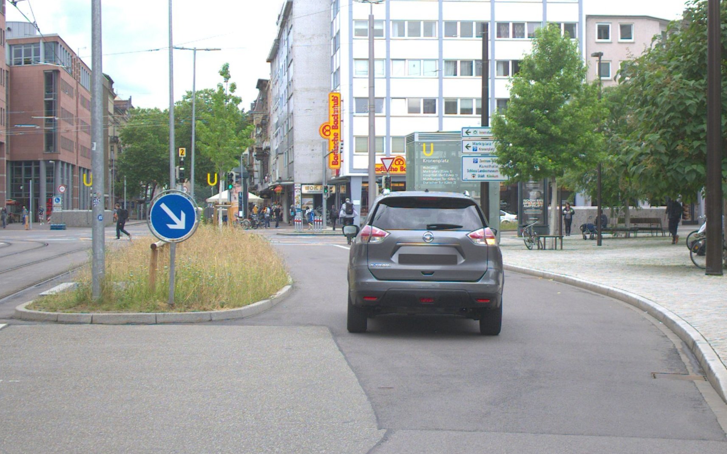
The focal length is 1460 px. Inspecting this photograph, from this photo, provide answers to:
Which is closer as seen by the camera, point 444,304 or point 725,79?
point 444,304

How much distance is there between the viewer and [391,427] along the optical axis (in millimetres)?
9809

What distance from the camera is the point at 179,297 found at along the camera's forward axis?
1934cm

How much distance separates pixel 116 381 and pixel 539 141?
38.9 metres

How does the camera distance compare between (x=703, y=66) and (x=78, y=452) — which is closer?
(x=78, y=452)

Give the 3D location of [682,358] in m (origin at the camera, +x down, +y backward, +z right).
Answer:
(1.38, -15.41, 3.38)

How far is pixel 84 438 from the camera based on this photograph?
9.15 m

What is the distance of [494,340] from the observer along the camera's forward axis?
16.7m

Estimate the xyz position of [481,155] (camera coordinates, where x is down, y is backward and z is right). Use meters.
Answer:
(-2.64, -54.02, 4.39)

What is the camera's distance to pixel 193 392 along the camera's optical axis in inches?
460

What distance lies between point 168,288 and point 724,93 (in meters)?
15.0

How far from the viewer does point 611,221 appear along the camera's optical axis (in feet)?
203

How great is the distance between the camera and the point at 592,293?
84.8ft

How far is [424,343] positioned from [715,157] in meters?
17.9

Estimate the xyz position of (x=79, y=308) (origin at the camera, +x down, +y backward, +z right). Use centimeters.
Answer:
(106, -1913, -372)

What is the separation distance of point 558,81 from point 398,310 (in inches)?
1374

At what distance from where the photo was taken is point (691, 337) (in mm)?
17641

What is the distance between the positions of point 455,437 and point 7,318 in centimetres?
1086

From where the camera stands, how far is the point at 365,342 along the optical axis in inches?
635

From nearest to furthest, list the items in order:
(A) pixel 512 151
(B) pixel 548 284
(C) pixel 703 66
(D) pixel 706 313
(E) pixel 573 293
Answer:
(D) pixel 706 313
(E) pixel 573 293
(B) pixel 548 284
(C) pixel 703 66
(A) pixel 512 151

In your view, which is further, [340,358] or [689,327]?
[689,327]

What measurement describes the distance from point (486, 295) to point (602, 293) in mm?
10346

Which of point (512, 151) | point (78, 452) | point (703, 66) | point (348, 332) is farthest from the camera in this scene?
point (512, 151)
